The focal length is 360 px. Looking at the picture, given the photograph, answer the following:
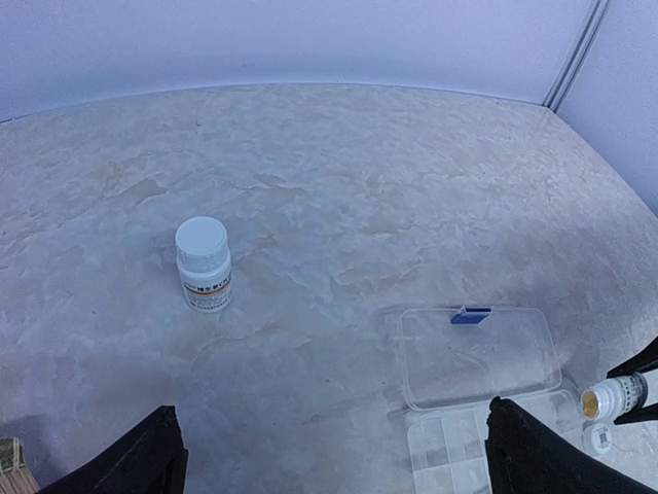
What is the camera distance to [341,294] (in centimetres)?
25.3

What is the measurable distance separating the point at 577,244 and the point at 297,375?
0.347 metres

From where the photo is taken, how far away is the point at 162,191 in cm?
28.4

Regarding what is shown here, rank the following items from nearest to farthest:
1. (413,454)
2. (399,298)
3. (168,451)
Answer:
(168,451)
(413,454)
(399,298)

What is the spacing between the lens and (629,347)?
0.266 meters

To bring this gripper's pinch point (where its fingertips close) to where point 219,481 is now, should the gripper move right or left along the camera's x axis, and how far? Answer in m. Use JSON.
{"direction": "left", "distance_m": 0.059}

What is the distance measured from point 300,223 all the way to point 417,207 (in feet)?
0.377

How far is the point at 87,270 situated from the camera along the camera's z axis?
0.222 m

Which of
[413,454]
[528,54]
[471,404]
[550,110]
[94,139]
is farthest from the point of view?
[550,110]

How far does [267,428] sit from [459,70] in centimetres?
63.0

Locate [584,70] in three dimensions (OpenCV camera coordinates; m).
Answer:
(0.581, -0.404, 0.617)

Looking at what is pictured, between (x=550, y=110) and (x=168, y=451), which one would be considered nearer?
(x=168, y=451)

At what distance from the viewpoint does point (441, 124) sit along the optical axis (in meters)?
0.463

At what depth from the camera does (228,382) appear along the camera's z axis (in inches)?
7.74

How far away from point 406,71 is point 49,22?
532mm

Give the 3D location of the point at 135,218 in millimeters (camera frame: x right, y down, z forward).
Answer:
(-155, -23, 260)

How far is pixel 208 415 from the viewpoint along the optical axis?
0.181 metres

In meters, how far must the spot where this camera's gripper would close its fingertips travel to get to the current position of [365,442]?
0.113

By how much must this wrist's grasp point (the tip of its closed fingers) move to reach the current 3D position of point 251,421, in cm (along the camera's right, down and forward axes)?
(-4.5, 4.6, 9.0)

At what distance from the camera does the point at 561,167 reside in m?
0.476

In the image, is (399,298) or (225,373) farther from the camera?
(399,298)

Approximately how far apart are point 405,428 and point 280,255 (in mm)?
148

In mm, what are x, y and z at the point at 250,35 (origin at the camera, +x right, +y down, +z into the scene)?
(-106, -281, 418)

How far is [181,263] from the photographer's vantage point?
0.630 ft

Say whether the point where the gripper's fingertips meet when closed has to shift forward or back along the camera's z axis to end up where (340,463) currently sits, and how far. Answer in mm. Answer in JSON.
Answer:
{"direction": "forward", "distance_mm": 82}

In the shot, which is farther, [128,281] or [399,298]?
[399,298]

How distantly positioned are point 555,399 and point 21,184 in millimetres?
503
